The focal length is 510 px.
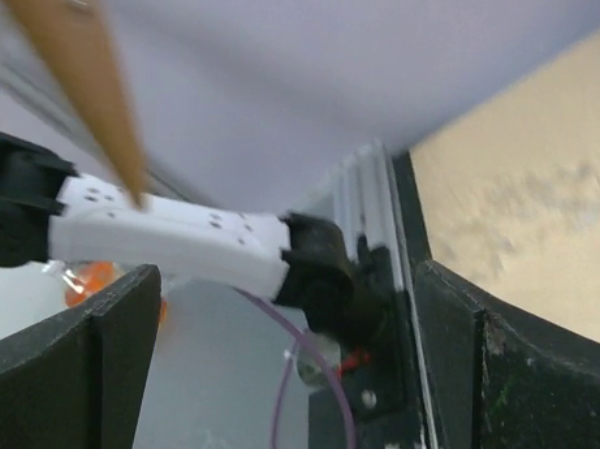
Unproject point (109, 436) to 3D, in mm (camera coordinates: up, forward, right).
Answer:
(-45, 107, -40)

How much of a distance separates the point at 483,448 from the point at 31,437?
79 mm

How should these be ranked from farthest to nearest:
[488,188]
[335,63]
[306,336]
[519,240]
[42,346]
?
[335,63] → [306,336] → [488,188] → [519,240] → [42,346]

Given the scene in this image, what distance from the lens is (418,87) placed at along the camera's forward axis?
672 mm

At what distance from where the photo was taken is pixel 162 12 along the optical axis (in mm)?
613

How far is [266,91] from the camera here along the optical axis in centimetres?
68.6

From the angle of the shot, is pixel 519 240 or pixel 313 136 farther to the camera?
pixel 313 136

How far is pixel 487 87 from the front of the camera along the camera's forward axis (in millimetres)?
661

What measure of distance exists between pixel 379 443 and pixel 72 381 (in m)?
0.425

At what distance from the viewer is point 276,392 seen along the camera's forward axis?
59.2cm

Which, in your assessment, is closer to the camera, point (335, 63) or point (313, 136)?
point (335, 63)

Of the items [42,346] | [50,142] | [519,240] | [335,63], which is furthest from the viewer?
[50,142]

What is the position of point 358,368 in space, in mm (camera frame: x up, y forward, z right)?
(-146, 522, 59)

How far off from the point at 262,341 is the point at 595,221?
0.408 m

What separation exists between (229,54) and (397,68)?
0.216m

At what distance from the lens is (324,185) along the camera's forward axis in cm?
78.3

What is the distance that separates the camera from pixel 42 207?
38.2 cm

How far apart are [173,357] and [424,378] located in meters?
0.463

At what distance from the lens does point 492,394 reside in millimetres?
92

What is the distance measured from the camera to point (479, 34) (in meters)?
0.614

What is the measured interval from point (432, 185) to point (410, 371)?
0.778ft

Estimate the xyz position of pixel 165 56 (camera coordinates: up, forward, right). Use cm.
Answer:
(21.8, 65.4, -17.4)

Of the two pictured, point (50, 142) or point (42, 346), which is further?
point (50, 142)
